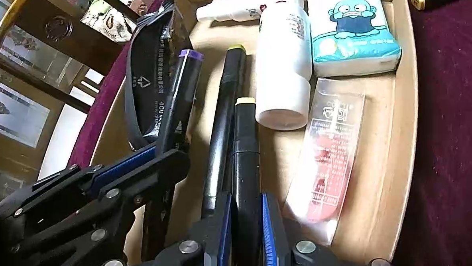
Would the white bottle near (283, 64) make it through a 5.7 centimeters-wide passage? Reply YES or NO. YES.
